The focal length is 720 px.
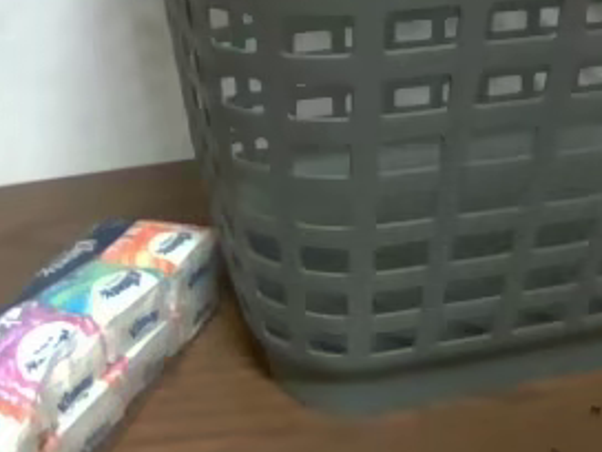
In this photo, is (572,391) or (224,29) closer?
(224,29)

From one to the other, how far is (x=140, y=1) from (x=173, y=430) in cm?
34.5

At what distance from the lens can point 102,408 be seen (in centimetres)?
32.0

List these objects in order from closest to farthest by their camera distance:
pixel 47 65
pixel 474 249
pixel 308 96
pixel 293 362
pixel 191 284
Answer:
1. pixel 308 96
2. pixel 474 249
3. pixel 293 362
4. pixel 191 284
5. pixel 47 65

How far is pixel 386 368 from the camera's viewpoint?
1.104 ft

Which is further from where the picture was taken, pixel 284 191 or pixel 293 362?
pixel 293 362

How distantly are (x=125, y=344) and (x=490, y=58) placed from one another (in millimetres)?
206

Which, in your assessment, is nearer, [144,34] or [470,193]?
[470,193]

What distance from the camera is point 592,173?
287 millimetres

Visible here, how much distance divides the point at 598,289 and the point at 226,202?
17.0 centimetres

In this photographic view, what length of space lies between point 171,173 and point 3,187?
0.459 feet

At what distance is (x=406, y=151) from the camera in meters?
0.26

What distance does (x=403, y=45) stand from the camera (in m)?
0.24

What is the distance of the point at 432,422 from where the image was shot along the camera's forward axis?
13.56 inches

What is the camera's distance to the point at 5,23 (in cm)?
52.4

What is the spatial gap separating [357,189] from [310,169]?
0.02 metres

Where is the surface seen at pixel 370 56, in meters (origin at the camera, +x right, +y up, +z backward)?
(0.022, 0.054, -0.235)

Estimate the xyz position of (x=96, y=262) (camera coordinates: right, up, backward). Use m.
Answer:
(-0.107, -0.019, -0.367)

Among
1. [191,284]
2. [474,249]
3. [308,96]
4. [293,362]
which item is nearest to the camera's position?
[308,96]

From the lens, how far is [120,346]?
13.15 inches

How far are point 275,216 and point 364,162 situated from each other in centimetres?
4.4

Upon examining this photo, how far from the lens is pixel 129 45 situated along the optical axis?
558 millimetres

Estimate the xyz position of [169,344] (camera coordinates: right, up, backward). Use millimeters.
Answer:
(-70, -62, -372)
